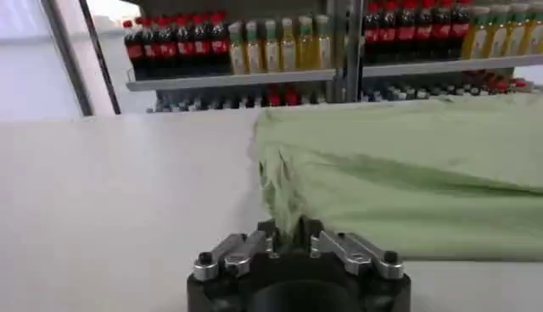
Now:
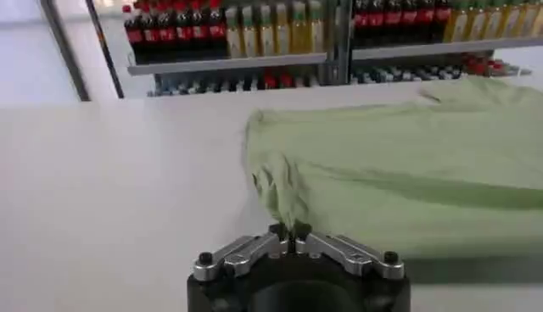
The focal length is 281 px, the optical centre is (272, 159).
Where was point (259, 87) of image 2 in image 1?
[263, 105]
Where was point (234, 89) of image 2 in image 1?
[237, 106]
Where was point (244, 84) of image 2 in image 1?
[248, 102]
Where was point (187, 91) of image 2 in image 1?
[187, 108]
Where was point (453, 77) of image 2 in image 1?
[471, 95]
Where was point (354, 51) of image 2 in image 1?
[364, 67]
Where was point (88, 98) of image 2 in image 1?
[91, 113]
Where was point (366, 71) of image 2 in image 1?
[377, 89]
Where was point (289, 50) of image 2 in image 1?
[296, 66]
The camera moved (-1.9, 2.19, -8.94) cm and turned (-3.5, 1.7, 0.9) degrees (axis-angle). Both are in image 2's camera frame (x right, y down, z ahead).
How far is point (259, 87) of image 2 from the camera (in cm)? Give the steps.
Match in image 1: (263, 105)
Lens distortion: small
With the camera's turn undone = (263, 105) rotated by (3.5, -1.7, -0.9) degrees = (253, 87)
Shift in x = 253 - 259 = -6 px, too small to triangulate
Depth by eye ≈ 135.5 cm
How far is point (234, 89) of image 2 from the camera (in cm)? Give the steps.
Match in image 1: (237, 106)
Lens distortion: small
With the camera's turn undone = (237, 106) rotated by (3.5, -1.7, -0.9) degrees = (227, 88)
Shift in x = 227 - 234 = -7 px, too small to triangulate
Depth by eye ≈ 137.5 cm
